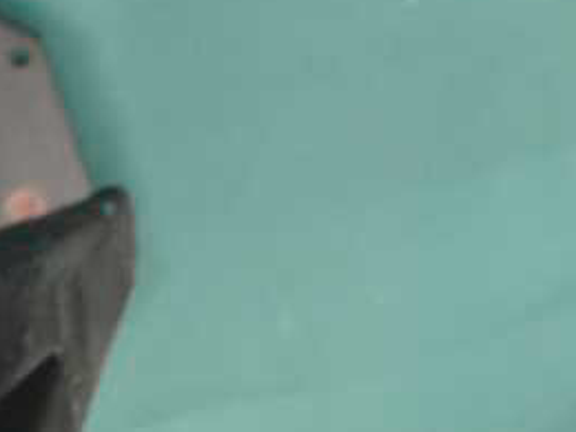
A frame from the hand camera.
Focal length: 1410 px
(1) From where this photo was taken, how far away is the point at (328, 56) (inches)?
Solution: Around 16.7 inches
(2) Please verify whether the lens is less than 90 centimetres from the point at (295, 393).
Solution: Yes
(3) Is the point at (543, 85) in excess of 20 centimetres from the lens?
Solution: Yes
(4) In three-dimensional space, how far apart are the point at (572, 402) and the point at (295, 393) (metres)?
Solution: Around 0.098 metres
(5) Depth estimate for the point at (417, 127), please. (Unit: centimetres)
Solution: Around 43.8 centimetres
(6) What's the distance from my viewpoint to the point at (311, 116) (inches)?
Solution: Around 17.0 inches
